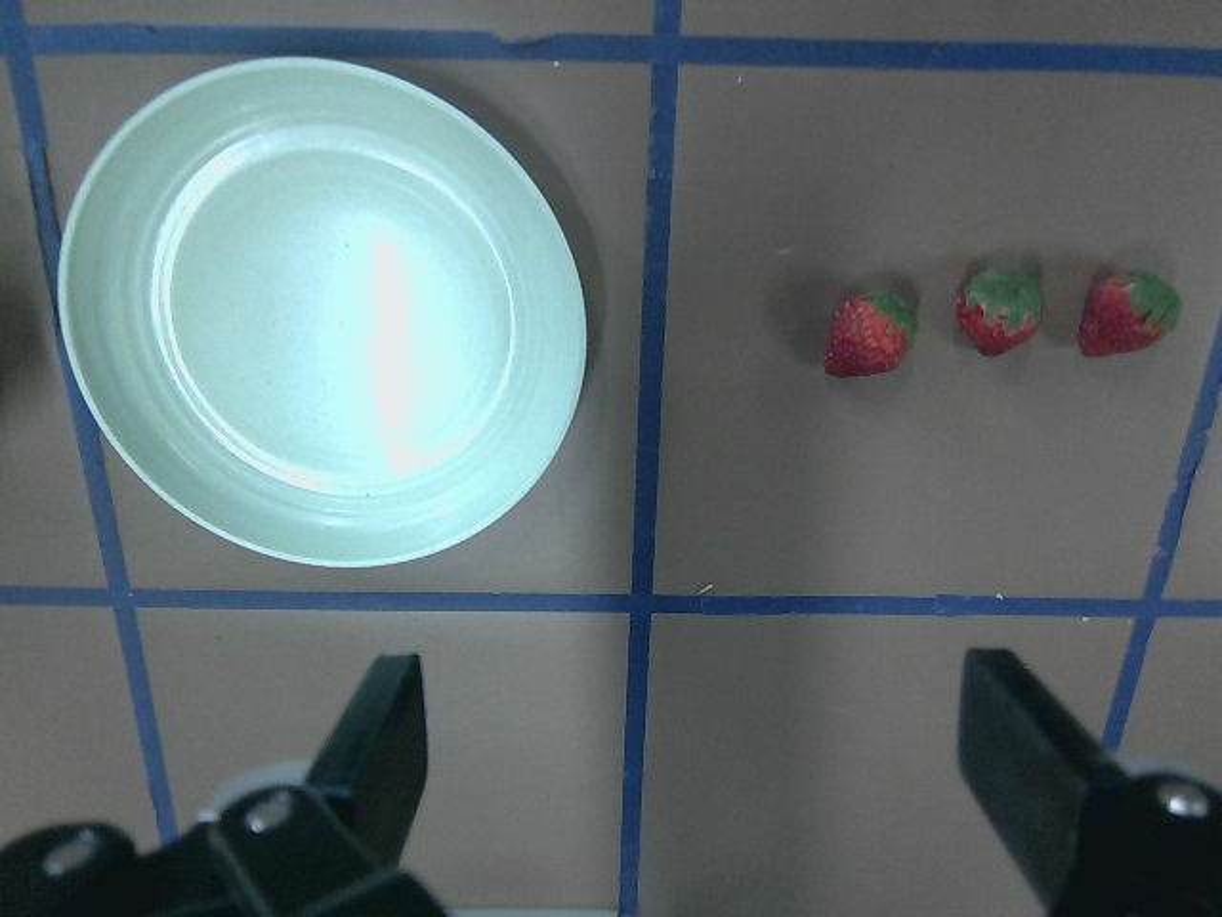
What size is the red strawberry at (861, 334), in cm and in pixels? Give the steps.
Real size ≈ 3.2 cm
Edge pixels: (831, 334), (915, 334)
Size in the image = 915 - 831 = 84 px
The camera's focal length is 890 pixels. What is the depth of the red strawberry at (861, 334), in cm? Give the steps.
Distance from the camera = focal length * real size / size in the image = 890 * 3.2 / 84 = 33.9 cm
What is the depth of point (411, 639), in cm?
42.0
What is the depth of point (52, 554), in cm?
40.1
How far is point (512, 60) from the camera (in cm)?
32.8
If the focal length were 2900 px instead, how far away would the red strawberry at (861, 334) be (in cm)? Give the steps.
Distance from the camera = focal length * real size / size in the image = 2900 * 3.2 / 84 = 110.5 cm
